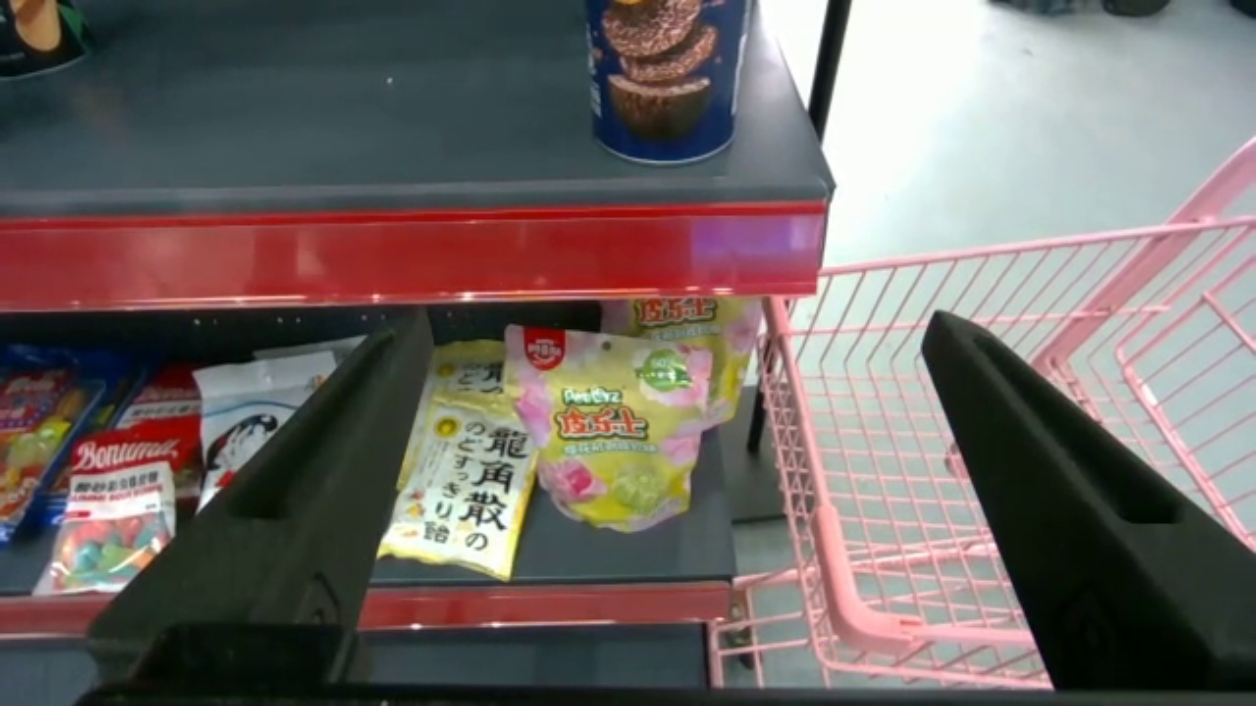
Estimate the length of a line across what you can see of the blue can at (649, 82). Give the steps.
Real size ≈ 6.0 cm
Edges: (591, 82), (736, 82)
Size in the image = 736 - 591 = 145 px
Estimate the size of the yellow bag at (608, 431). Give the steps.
Real size ≈ 15.7 cm
Edges: (522, 423), (699, 440)
Size in the image = √((699 - 522)² + (440 - 423)²) = 178 px
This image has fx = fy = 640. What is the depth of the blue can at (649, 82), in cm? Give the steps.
Depth = focal length × real size / size in the image = 640 × 6.0 / 145 = 26.5 cm
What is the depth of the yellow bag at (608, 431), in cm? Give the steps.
Depth = focal length × real size / size in the image = 640 × 15.7 / 178 = 56.4 cm
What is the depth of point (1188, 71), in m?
2.33
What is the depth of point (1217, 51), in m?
2.41
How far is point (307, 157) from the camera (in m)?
0.29
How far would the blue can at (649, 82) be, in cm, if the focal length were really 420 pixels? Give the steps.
Depth = focal length × real size / size in the image = 420 × 6.0 / 145 = 17.4 cm
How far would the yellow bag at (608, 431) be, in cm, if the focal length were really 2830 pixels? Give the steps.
Depth = focal length × real size / size in the image = 2830 × 15.7 / 178 = 249.6 cm
